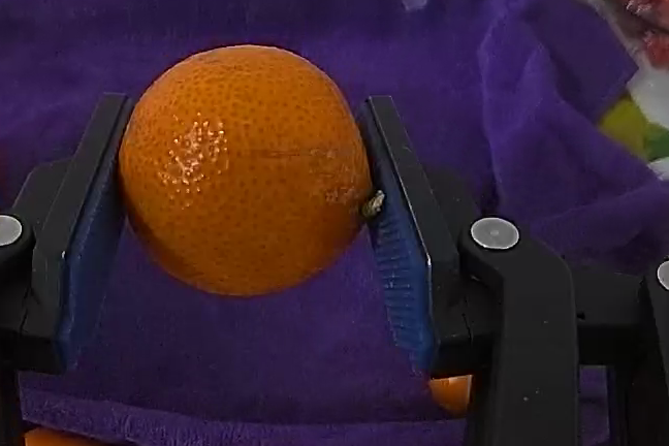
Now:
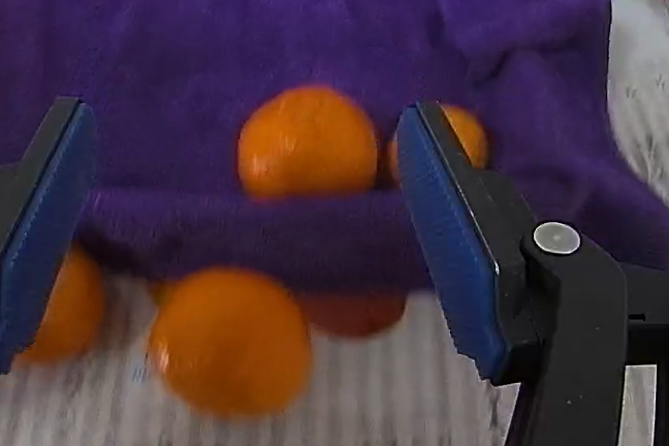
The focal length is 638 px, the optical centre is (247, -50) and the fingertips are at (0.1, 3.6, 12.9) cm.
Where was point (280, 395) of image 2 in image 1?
out of view
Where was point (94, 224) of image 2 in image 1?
[127, 438]
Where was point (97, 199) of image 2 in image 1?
[129, 415]
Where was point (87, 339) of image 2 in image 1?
out of view
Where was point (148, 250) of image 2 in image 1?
out of view
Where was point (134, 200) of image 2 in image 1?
[166, 421]
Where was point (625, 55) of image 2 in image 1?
out of view
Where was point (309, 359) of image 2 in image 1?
out of view
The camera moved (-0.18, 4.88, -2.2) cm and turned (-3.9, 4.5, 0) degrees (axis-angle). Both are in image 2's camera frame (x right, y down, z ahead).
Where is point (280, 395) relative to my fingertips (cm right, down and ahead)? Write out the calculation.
In image 1: out of view, so can't triangulate
Depth ≈ 13.2 cm
Right of the camera ≈ 0.8 cm
Down from the camera ≈ 11.2 cm
Offset = (right, down, depth) - fingertips = (0.8, 11.2, 13.2) - (0.1, 3.6, 12.9) = (0.7, 7.6, 0.3) cm
Between the fingers? no
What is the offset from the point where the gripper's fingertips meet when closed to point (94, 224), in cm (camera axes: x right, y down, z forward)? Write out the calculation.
In image 1: (127, 438)
Lens distortion: too large to triangulate
Depth ≈ 16.5 cm
Right of the camera ≈ -4.3 cm
Down from the camera ≈ 7.7 cm
Offset = (right, down, depth) - fingertips = (-4.3, 7.7, 16.5) - (0.1, 3.6, 12.9) = (-4.4, 4.1, 3.6) cm
Between the fingers? no
